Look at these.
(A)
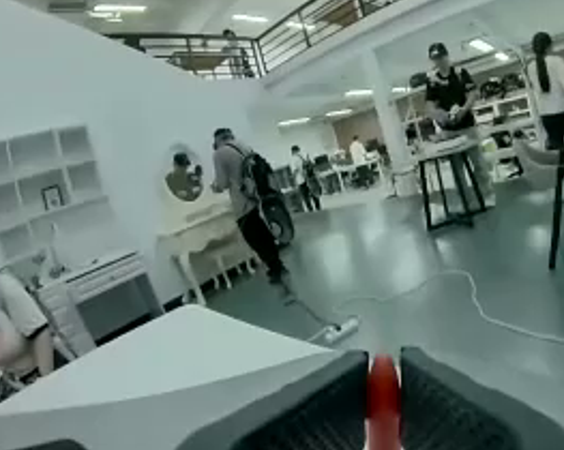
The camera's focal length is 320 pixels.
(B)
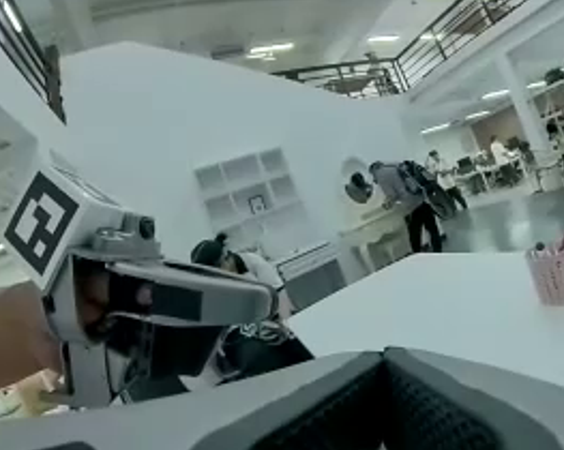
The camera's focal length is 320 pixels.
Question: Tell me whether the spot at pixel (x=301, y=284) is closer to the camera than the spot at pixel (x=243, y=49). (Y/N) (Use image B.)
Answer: Y

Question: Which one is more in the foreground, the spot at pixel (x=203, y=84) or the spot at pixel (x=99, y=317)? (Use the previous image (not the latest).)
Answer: The spot at pixel (x=99, y=317) is closest.

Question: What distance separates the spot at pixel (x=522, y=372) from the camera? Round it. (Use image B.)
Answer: Maybe 0.4 meters.

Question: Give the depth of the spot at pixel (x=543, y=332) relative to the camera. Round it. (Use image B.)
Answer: That's 0.4 meters.

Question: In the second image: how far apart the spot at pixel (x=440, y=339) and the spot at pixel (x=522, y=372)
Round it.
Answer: It comes to 0.2 meters.

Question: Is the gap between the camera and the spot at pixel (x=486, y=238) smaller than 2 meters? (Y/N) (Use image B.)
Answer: N

